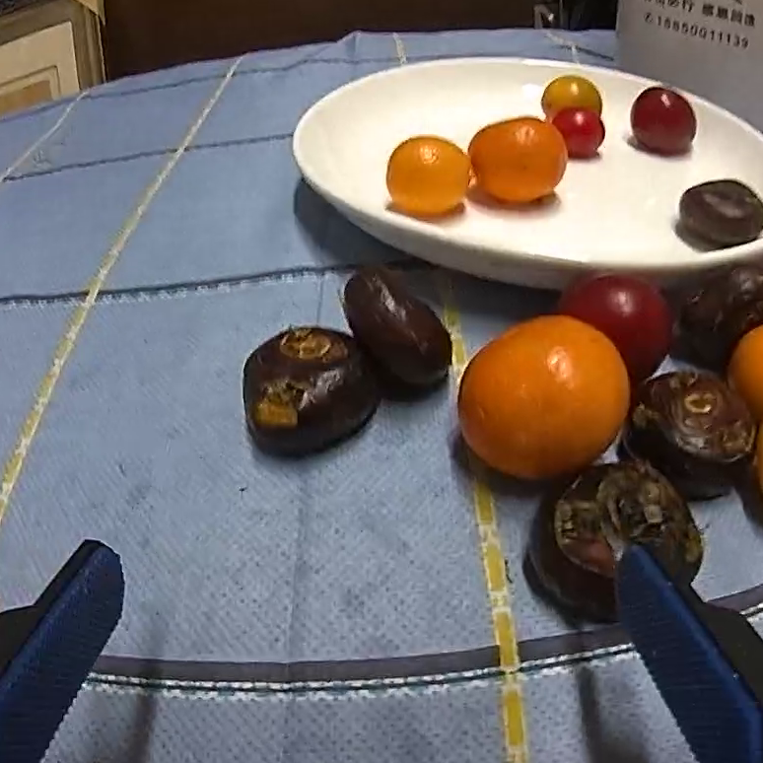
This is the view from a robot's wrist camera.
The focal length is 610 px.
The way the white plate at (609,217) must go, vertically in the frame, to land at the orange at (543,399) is down.
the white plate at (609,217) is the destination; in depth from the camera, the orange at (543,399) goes farther
